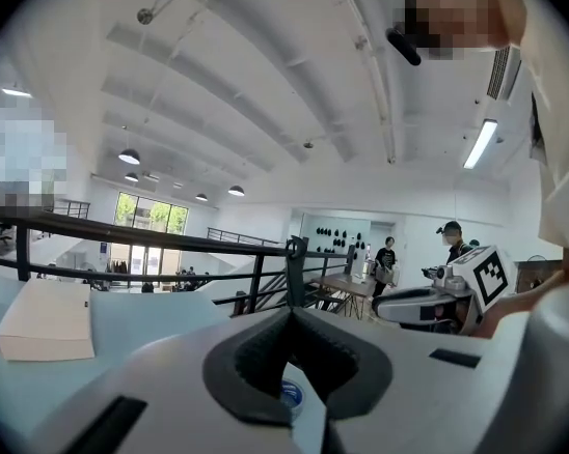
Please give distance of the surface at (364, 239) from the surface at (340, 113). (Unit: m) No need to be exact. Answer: 4.06m
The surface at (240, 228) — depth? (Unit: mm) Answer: 6255mm
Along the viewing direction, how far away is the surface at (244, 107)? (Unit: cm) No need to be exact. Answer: 300cm
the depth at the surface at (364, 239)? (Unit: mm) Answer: 5099mm
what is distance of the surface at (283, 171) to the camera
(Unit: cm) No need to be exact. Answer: 547cm
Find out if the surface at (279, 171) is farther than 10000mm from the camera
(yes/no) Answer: no
